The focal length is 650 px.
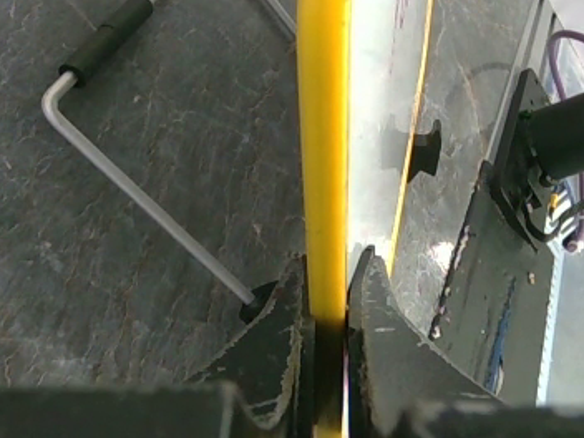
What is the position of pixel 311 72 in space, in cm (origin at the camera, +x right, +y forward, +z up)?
(0.2, 7.5, 1.7)

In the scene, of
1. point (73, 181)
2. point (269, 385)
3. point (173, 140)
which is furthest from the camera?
point (173, 140)

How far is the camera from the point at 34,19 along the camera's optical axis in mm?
230

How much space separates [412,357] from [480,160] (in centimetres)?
41.6

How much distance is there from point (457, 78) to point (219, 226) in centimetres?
29.1

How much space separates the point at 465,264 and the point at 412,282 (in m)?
0.068

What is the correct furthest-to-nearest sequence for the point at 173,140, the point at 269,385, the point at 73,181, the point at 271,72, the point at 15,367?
the point at 271,72
the point at 173,140
the point at 73,181
the point at 15,367
the point at 269,385

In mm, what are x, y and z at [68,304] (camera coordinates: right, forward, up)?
(-70, 213, -27)

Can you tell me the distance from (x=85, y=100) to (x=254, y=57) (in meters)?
0.102

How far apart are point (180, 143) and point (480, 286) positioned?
0.240 m

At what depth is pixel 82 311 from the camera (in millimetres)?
216

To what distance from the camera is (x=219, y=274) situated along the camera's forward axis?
0.850 ft

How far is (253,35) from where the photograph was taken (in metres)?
0.316

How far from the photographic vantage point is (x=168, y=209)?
0.823ft

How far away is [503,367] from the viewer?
0.408m

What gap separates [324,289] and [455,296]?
311mm

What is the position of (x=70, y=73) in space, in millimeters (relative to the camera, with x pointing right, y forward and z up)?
(-78, 233, 51)

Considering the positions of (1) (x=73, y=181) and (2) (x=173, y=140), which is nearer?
(1) (x=73, y=181)

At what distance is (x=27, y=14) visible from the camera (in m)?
0.228

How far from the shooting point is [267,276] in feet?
0.919

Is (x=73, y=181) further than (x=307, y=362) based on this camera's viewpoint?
Yes

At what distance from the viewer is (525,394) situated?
1.387 ft

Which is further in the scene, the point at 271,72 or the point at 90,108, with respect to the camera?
the point at 271,72
